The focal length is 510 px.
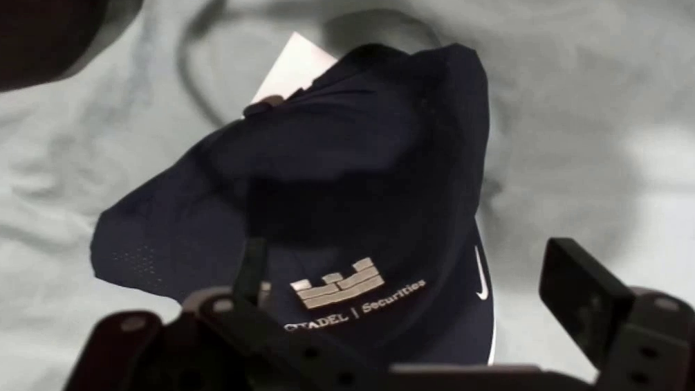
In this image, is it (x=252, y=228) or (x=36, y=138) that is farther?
(x=36, y=138)

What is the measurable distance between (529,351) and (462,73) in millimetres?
172

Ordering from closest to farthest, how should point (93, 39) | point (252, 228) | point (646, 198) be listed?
point (252, 228)
point (93, 39)
point (646, 198)

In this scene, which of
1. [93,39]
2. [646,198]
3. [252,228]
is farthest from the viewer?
[646,198]

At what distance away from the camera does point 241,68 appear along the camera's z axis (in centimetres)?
28.1

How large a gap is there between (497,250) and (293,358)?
232mm

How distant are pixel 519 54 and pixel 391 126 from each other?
0.094 metres

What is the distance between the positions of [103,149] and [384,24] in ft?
0.572

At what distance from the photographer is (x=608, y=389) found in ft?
0.269

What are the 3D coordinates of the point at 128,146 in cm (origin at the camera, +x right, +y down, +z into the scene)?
(-12.7, -2.8, 28.7)

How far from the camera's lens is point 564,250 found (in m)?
0.152

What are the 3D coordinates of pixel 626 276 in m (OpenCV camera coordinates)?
(0.160, 0.047, 0.302)

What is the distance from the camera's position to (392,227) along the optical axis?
0.773 feet

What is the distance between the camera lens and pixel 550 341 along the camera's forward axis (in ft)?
1.011

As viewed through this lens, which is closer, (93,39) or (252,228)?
(252,228)

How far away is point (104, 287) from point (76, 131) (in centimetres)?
9.5

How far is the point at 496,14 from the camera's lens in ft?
0.916

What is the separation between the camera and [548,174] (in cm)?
29.3

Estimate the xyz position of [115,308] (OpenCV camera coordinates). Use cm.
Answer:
(-14.2, 6.9, 30.1)

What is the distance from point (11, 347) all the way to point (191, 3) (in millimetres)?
238

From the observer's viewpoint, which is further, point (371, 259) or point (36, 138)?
point (36, 138)

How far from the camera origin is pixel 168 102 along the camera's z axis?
0.283 m

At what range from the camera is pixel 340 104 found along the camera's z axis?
0.243 m
